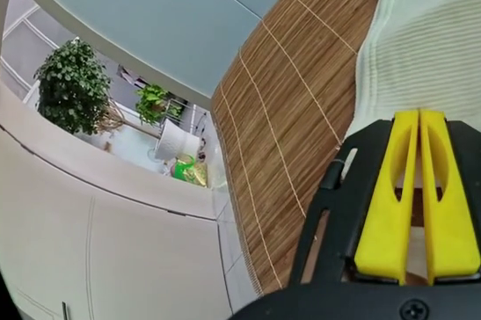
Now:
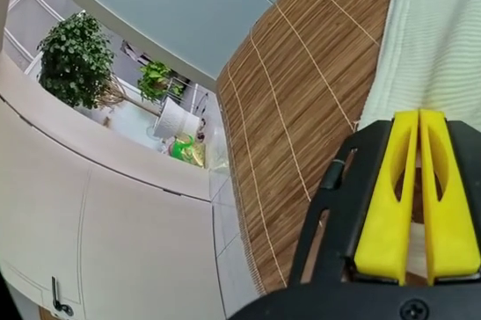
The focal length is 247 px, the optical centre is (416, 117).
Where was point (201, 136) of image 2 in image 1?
[202, 156]
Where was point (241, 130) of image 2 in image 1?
[236, 146]
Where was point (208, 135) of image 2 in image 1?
[209, 155]
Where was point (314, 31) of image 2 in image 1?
[299, 46]
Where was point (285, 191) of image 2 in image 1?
[278, 202]
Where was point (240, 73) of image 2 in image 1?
[232, 91]
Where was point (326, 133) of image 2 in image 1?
[314, 143]
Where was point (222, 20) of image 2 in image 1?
[214, 40]
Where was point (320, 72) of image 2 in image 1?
[306, 86]
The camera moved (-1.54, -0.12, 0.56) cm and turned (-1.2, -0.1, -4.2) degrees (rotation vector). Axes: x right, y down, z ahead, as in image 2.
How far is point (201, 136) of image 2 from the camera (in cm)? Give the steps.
Match in image 1: (202, 156)
Lens distortion: too large to triangulate
Depth: about 176.5 cm
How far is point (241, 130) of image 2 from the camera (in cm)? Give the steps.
Match in image 1: (236, 146)
Lens distortion: too large to triangulate
Depth: about 27.5 cm
